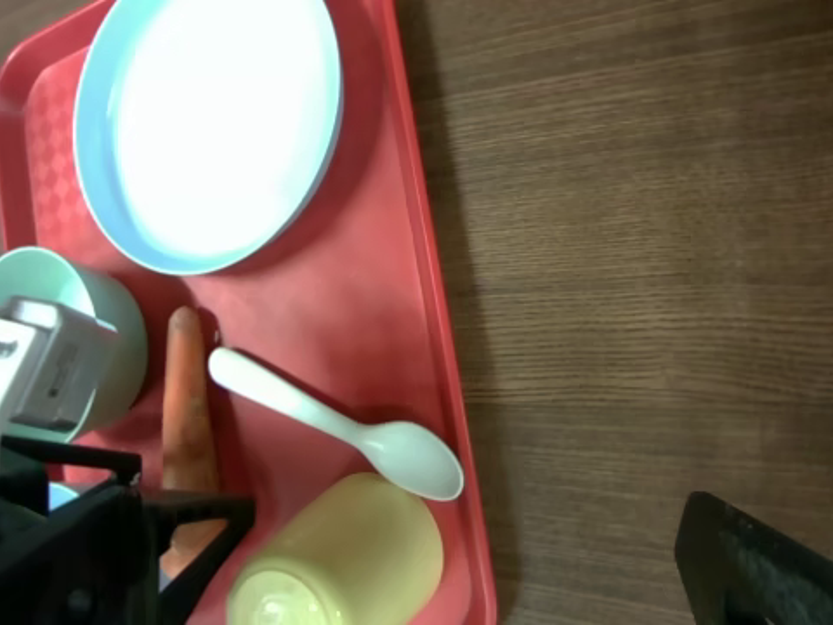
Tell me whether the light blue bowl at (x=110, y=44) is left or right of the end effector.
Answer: The answer is left.
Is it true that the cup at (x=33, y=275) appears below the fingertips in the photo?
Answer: No.
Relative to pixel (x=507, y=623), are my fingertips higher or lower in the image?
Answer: The fingertips are higher in the image.
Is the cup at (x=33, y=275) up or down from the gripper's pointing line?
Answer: In the end effector's frame, pointing straight at the cup at (x=33, y=275) requires the gripper to move down.
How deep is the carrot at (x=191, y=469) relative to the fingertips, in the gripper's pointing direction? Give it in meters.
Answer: The carrot at (x=191, y=469): 0.163 m.
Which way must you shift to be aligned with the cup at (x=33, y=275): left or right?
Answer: Left, as far as I can tell.
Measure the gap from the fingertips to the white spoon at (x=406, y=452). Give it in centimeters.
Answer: It measures 17.5 cm.
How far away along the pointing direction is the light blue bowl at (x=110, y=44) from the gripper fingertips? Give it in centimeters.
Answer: 29.9 cm from the fingertips.
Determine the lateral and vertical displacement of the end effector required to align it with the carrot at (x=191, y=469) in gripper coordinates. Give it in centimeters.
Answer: Aligning the claw with the carrot at (x=191, y=469) in the end effector's frame takes 11.5 cm to the left and 12.9 cm down.
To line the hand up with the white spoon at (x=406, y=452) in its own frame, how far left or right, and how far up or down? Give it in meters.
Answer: Move 0.001 m to the left and 0.100 m down.
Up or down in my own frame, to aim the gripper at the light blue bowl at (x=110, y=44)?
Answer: Shift up.
